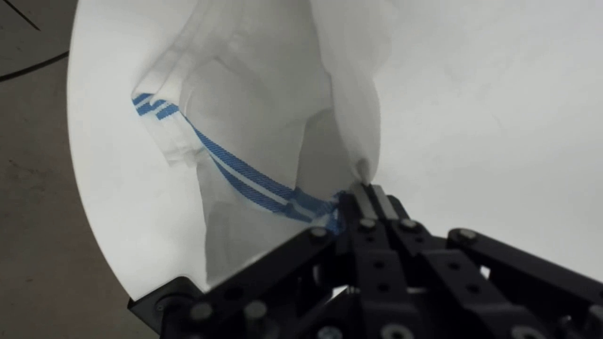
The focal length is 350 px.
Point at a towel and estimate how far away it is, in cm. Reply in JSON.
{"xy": [264, 103], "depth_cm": 34.1}
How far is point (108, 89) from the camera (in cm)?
34.7
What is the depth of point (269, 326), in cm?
8.8
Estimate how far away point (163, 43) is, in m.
0.33
